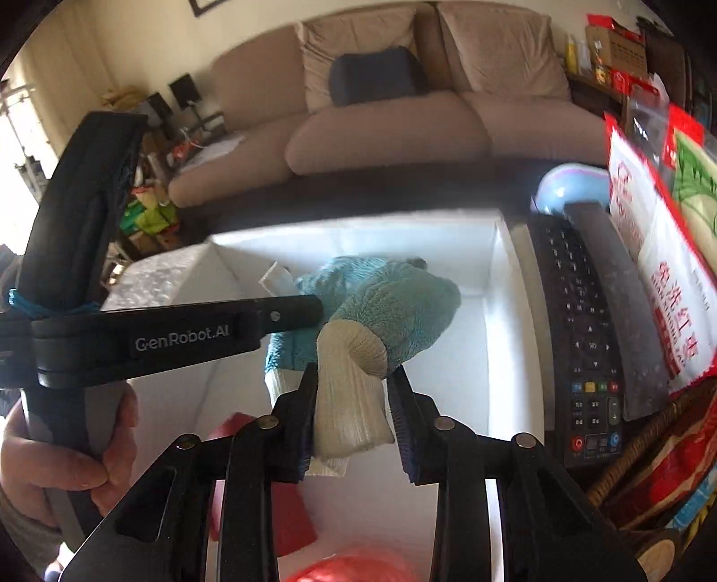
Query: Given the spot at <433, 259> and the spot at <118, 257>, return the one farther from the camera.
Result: the spot at <118, 257>
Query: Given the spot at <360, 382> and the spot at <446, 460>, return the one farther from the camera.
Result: the spot at <360, 382>
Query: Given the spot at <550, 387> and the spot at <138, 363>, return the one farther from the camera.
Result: the spot at <550, 387>
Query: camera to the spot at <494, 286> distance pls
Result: about 217 mm
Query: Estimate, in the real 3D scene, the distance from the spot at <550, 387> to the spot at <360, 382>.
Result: about 106 mm
